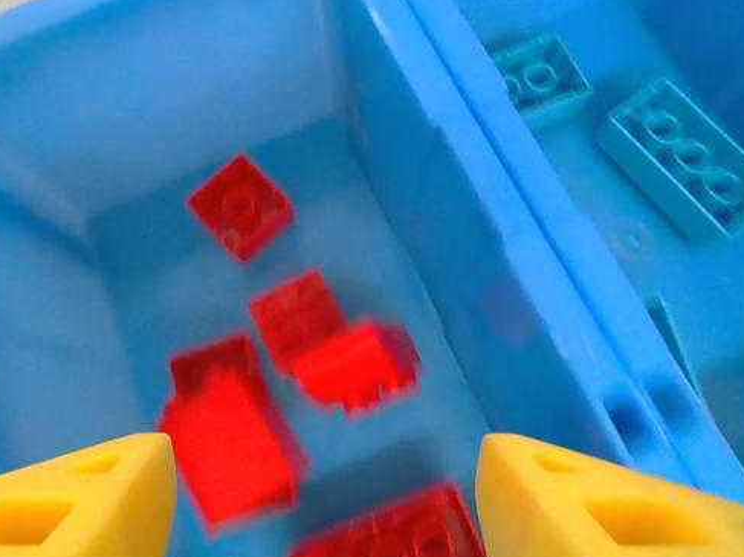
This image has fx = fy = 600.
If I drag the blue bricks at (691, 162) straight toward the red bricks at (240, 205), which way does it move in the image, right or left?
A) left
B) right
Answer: A) left
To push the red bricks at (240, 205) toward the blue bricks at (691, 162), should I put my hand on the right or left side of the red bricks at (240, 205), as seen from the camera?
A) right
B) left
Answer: B) left
